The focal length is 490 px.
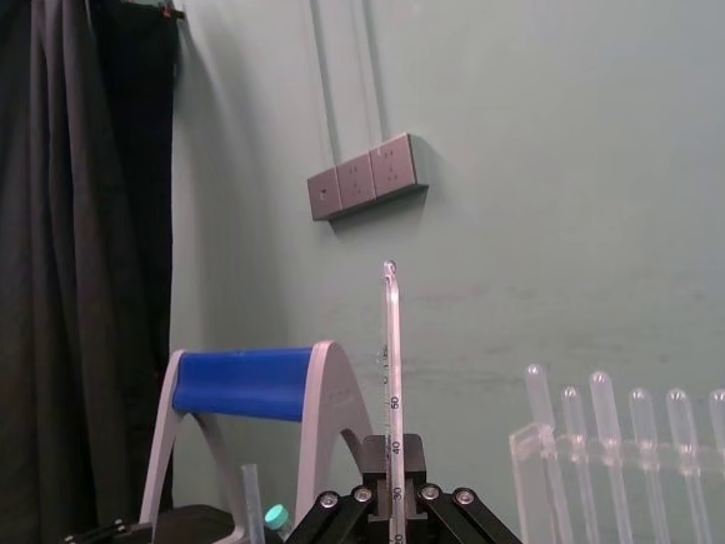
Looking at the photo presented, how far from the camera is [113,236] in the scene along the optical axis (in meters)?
0.984

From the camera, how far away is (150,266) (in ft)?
4.083

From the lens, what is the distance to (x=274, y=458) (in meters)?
1.149

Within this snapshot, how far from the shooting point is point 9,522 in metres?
0.991

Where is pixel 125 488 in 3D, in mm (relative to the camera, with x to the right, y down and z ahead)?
(-450, 412, 928)

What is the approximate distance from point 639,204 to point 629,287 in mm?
103

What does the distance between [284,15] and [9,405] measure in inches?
39.98

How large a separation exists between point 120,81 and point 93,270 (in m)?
0.586

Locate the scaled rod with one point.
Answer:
(394, 402)

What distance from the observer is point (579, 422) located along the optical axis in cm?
36.3

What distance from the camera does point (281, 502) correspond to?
1.134 meters

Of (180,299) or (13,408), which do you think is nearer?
(13,408)

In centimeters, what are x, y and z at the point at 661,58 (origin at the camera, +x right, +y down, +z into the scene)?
(35.5, -25.4, 57.9)

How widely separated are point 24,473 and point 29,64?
93.7 centimetres

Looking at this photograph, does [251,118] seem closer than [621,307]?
No

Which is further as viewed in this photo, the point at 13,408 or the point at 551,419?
the point at 13,408

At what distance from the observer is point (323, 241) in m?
1.012

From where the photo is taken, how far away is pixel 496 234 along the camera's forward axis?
740 mm
